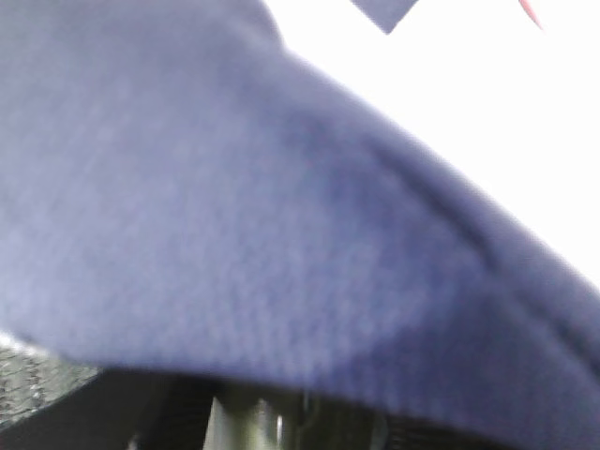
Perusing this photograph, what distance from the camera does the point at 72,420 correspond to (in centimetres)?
6.2

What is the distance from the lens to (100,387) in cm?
7.1

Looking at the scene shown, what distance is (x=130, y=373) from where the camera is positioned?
2.98 inches

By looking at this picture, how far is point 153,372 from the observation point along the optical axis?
7.6 centimetres

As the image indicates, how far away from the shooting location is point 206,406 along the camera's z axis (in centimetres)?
9.5

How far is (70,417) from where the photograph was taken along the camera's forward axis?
6.3cm

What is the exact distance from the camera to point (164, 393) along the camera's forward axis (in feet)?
0.230

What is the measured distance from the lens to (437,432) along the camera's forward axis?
0.071m
